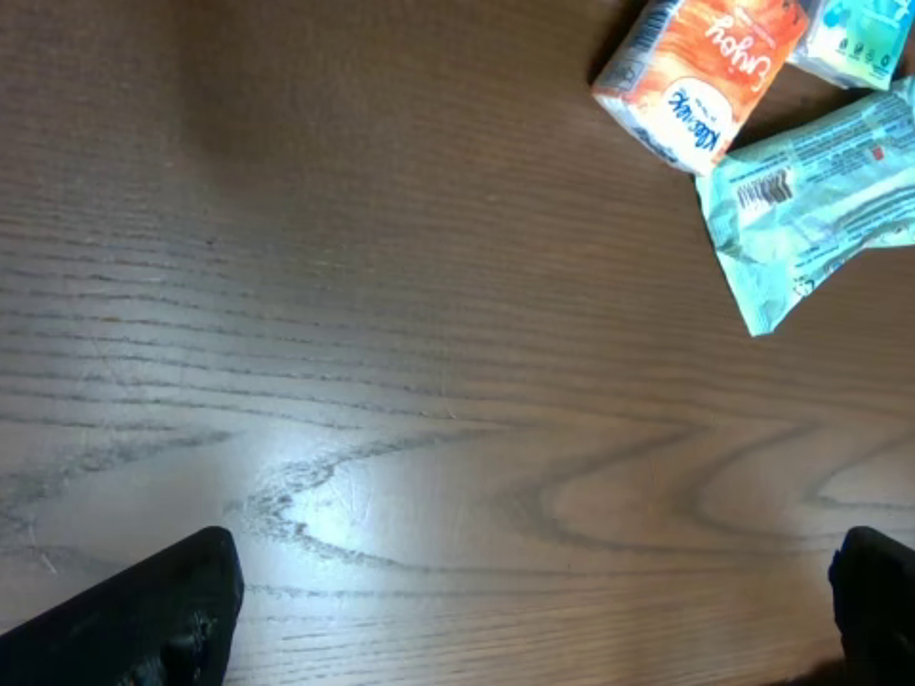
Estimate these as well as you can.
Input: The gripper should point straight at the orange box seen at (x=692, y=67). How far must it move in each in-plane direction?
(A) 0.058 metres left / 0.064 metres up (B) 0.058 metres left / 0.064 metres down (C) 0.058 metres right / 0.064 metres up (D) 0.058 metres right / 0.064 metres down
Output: C
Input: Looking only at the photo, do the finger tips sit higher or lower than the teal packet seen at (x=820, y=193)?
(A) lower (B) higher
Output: A
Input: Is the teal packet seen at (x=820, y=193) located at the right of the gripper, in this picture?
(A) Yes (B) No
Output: A
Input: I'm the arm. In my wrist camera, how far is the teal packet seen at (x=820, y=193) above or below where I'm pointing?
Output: 0.015 metres up
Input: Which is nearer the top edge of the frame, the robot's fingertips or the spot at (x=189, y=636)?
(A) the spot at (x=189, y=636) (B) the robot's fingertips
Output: B
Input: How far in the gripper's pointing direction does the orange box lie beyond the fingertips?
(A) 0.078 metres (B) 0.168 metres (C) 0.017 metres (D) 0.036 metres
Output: B
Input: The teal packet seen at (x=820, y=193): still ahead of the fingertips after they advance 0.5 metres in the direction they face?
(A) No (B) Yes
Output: A
